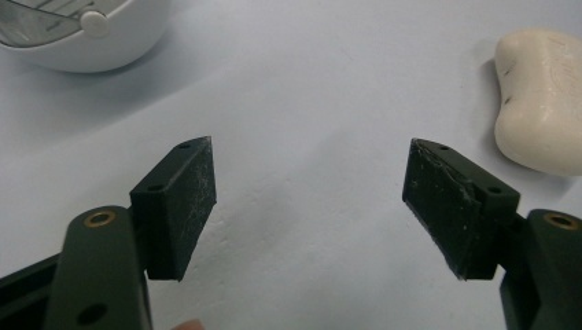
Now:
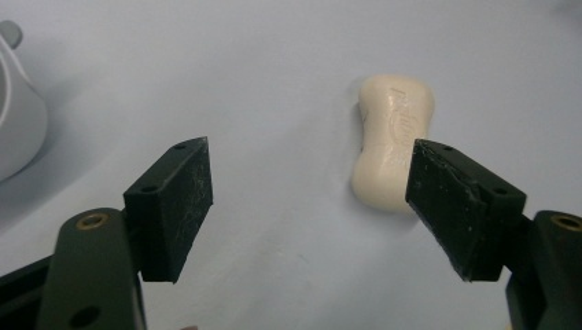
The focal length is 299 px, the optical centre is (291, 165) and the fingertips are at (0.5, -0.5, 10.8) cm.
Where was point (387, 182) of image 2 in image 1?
[552, 130]
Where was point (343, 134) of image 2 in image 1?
[473, 90]
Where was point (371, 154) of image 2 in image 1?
[526, 102]
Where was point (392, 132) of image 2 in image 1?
[554, 80]
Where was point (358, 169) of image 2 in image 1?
[507, 119]
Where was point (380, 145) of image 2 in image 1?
[540, 92]
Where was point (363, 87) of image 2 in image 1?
[506, 38]
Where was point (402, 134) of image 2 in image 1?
[567, 83]
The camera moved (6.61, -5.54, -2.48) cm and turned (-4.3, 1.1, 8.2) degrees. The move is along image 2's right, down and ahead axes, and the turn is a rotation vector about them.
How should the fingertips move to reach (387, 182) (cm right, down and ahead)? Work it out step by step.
In image 1: (552, 130)
Lens distortion: small
Corrected for the turn = (552, 130) rotated by (4.3, -1.1, -8.2) degrees = (537, 71)
Parallax in x = 537 - 387 = 150 px
Pixels from centre = 537 - 291 = 246 px
Depth = (focal length * move right - pixels from centre * move ahead) / parallax = (299 * 6.61 - 246 * (-2.48)) / 150 = (1976.39 - (-610.08)) / 150 = 2586.47 / 150 = 17.2 cm
Right of the camera = (x - centre x) * depth / focal length = (387 - 291) * 17.2 / 299 = 5.5 cm
Down from the camera = (y - centre y) * depth / focal length = (182 - 165) * 17.2 / 299 = 1.0 cm
From the fingertips = (right, down, depth) - fingertips = (5.5, 1.0, 17.2) - (0.5, -0.5, 10.8) = (5.0, 1.5, 6.4) cm
Between the fingers? no
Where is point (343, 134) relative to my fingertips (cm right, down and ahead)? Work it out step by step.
In image 1: (473, 90)
Lens distortion: small
Corrected for the turn = (473, 90) rotated by (4.3, -1.1, -8.2) degrees = (455, 41)
Parallax in x = 455 - 343 = 112 px
Pixels from centre = 455 - 291 = 164 px
Depth = (focal length * move right - pixels from centre * move ahead) / parallax = (299 * 6.61 - 164 * (-2.48)) / 112 = (1976.39 - (-406.72)) / 112 = 2383.11 / 112 = 21.3 cm
Right of the camera = (x - centre x) * depth / focal length = (343 - 291) * 21.3 / 299 = 3.7 cm
Down from the camera = (y - centre y) * depth / focal length = (134 - 165) * 21.3 / 299 = -2.2 cm
From the fingertips = (right, down, depth) - fingertips = (3.7, -2.2, 21.3) - (0.5, -0.5, 10.8) = (3.2, -1.7, 10.5) cm
Between the fingers? no
